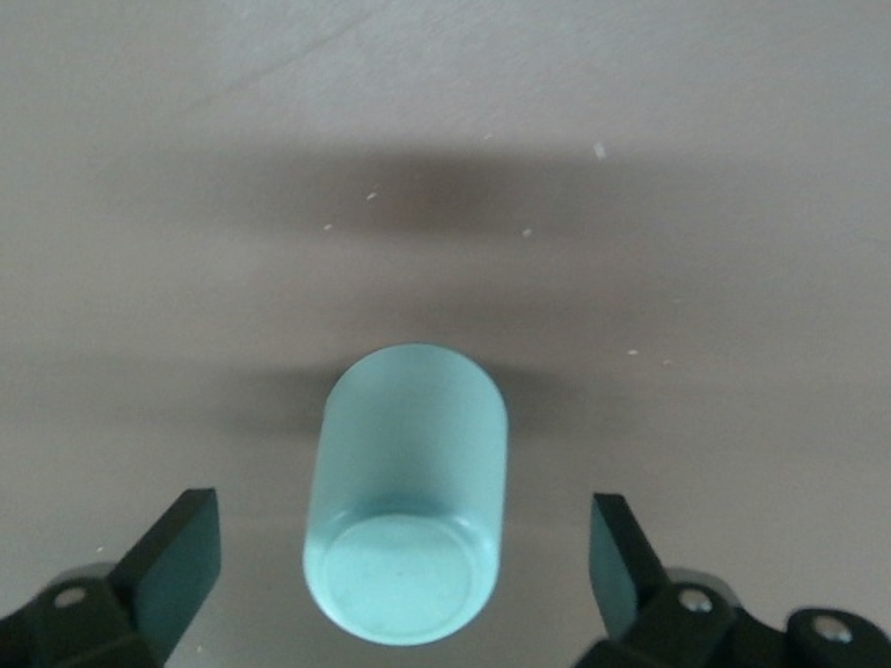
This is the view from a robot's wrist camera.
Aligning the fingers with the mint green cup at (410, 467), as seen in the wrist camera, takes a vertical move of 0.3 centimeters up.
Ignoring sideways offset, the mint green cup at (410, 467) is ahead of the fingertips along the gripper's axis by 1.9 centimeters.
